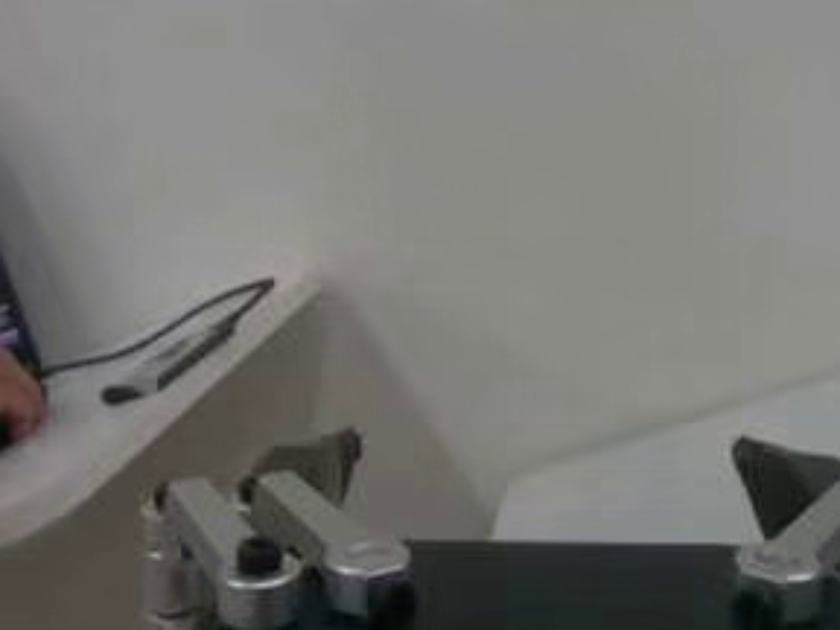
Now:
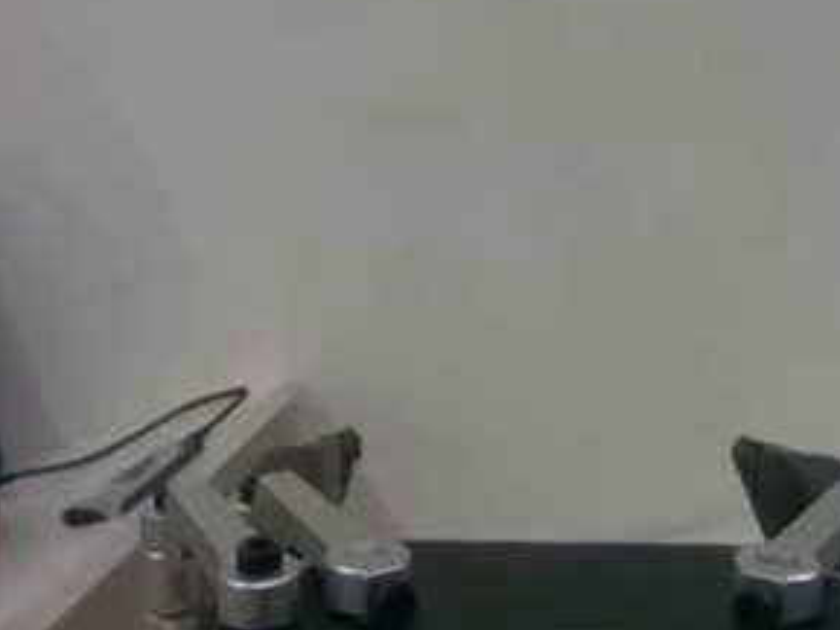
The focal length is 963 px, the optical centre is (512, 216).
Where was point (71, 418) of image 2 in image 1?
[104, 312]
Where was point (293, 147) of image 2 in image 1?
[310, 38]
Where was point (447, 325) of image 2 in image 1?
[470, 212]
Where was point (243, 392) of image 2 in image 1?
[270, 283]
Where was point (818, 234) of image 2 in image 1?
out of view
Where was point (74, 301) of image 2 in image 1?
[101, 202]
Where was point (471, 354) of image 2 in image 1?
[494, 240]
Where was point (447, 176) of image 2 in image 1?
[466, 62]
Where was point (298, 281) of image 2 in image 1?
[321, 173]
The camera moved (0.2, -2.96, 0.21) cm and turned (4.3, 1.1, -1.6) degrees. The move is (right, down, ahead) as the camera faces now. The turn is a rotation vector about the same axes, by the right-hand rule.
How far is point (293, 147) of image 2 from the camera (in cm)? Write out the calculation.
In image 1: (310, 38)
Lens distortion: small
Without the rotation = (310, 38) rotated by (-4.3, -1.1, 1.6) degrees = (297, 106)
Shift in y = 106 - 147 = -41 px
Pixels from centre = 106 - 216 = -110 px
Depth = (focal length · move down - pixels from centre · move ahead) / shift = (963 · (-2.96) - (-110) · 0.21) / (-41) = (-2850.48 - (-23.1)) / (-41) = -2827.38 / (-41) = 69.0 cm
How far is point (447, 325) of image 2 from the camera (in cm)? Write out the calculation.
In image 1: (470, 212)
Lens distortion: small
Without the rotation = (470, 212) rotated by (-4.3, -1.1, 1.6) degrees = (450, 283)
Shift in y = 283 - 325 = -42 px
Pixels from centre = 283 - 216 = 67 px
Depth = (focal length · move down - pixels from centre · move ahead) / shift = (963 · (-2.96) - 67 · 0.21) / (-42) = (-2850.48 - 14.07) / (-42) = -2864.55 / (-42) = 68.2 cm
